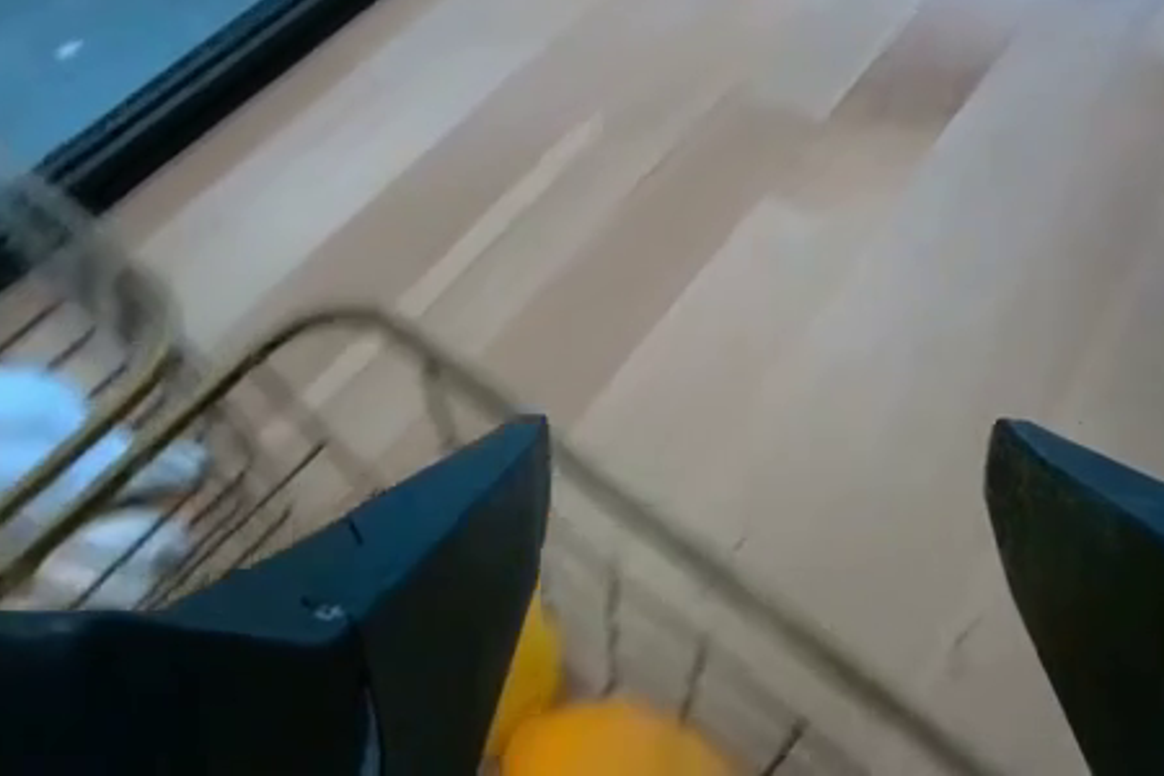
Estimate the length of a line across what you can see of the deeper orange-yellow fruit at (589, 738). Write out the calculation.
Physical size ≈ 4.9 cm
Edge pixels: (513, 738), (702, 738)
Size in pixels = 702 − 513 = 189 px
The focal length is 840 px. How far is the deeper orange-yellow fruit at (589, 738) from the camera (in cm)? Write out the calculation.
Depth = focal length × physical size / size in pixels = 840 × 4.9 / 189 = 21.8 cm
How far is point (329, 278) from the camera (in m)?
0.35
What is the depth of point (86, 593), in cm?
25.9
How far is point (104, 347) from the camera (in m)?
0.34
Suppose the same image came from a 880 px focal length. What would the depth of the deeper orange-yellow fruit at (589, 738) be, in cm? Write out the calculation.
Depth = focal length × physical size / size in pixels = 880 × 4.9 / 189 = 22.8 cm
